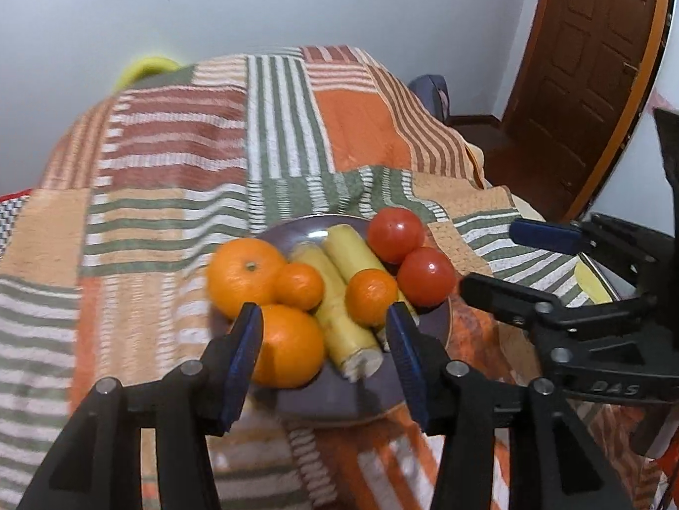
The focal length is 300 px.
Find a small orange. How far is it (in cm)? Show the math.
Pixel: (370, 297)
Edge pixels: (353, 321), (386, 273)
Size in the image = sqrt((386 - 353)^2 + (321 - 273)^2) = 58 px
Actual size: about 3.8 cm
Depth = focal length * actual size / size in the image = 300 * 3.8 / 58 = 19.7 cm
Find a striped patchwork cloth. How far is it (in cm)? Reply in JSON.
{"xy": [167, 230], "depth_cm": 28.6}
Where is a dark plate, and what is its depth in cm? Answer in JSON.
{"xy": [434, 322], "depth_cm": 22.2}
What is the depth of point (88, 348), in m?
0.195
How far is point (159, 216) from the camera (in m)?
0.288
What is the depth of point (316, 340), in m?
0.181
